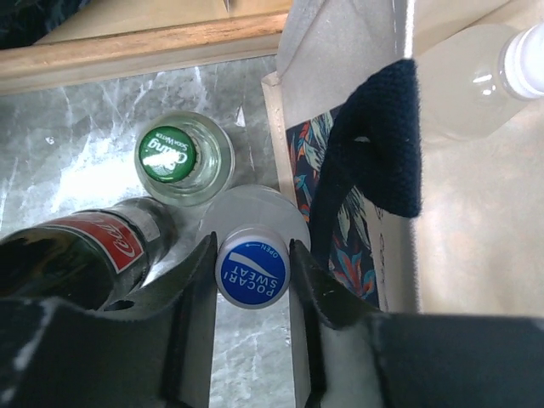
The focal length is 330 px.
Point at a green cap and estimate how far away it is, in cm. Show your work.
Pixel: (167, 152)
Edge pixels: (138, 154), (195, 154)
Apparent size = 195 - 138 = 57 px
Real size ≈ 2.6 cm
Depth = focal length × real size / apparent size = 330 × 2.6 / 57 = 15.1 cm
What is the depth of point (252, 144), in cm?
32.8
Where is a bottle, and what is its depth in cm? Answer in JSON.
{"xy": [87, 257], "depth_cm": 15.0}
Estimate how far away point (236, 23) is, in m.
0.265
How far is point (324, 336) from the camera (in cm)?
3.2
